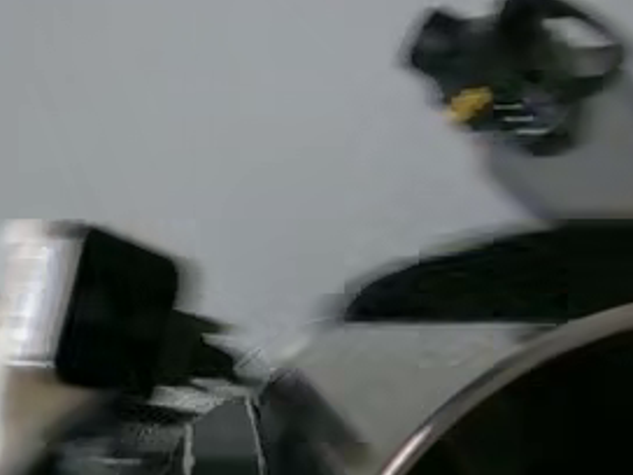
Operator: Let me check the distance from the spot at (385, 466) to the spot at (413, 57). Answer in centimeters. Reply in plain English.
Robot: Looks like 48.0 centimetres.
Operator: Compared with the spot at (124, 415), is the spot at (413, 57) closer to the camera? Reply YES or NO.
Robot: NO
Operator: Give me the range from the camera to the spot at (385, 466). Answer in centimeters. Reply in plain English.
Robot: About 6.4 centimetres from the camera.
Operator: What's the distance to the spot at (603, 43) from the camera position in centimeters? Reply in plain English.
Robot: Estimated at 47.3 centimetres.
Operator: What's the camera depth reading for the spot at (613, 82) in centimeters? Reply in plain English.
Robot: Roughly 47.1 centimetres.
Operator: Depth reading at the spot at (589, 29) in centimeters? Reply in plain English.
Robot: Close to 47.5 centimetres.
Operator: Depth reading at the spot at (541, 115) in centimeters? Reply in plain English.
Robot: The spot at (541, 115) sits about 48.6 centimetres away.
